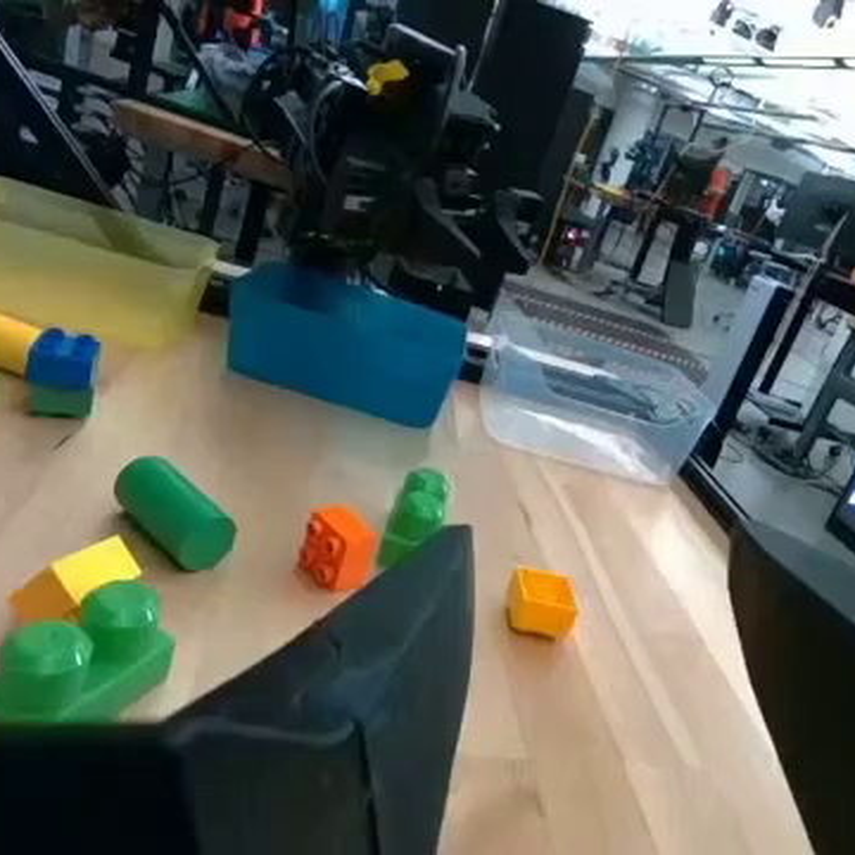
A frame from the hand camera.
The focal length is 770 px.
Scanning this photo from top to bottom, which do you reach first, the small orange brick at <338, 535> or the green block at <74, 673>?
The small orange brick.
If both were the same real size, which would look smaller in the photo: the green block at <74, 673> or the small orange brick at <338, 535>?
The small orange brick.
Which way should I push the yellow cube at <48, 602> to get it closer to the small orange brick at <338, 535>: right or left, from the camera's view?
Right.
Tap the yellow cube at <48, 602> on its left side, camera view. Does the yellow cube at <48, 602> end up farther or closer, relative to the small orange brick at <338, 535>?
Closer.
